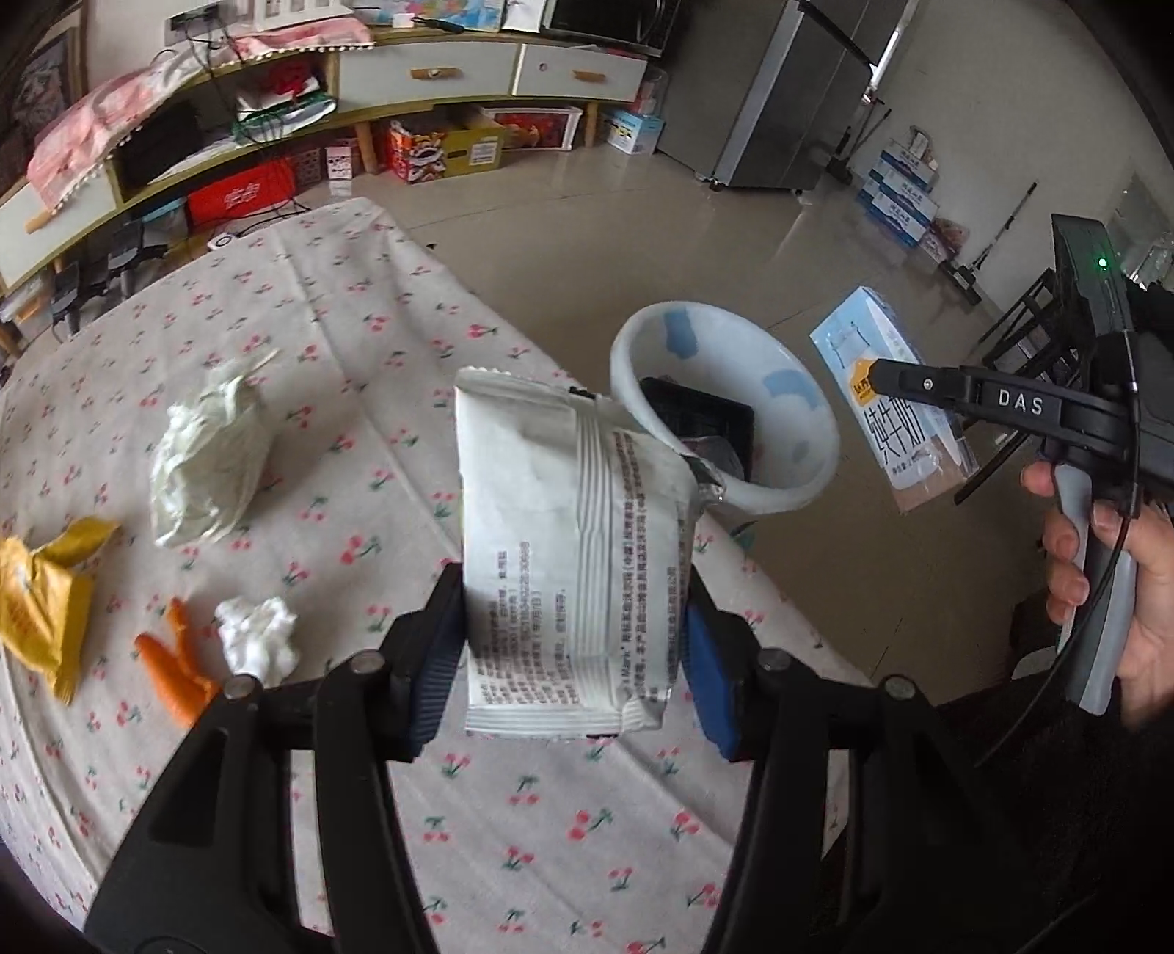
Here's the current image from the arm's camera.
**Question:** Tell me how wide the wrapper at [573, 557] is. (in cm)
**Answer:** I'd put it at 5.2cm.

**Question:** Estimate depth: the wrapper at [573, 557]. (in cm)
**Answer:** Roughly 9.6cm from the viewpoint.

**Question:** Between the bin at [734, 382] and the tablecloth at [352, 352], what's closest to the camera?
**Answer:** The tablecloth is the nearer one.

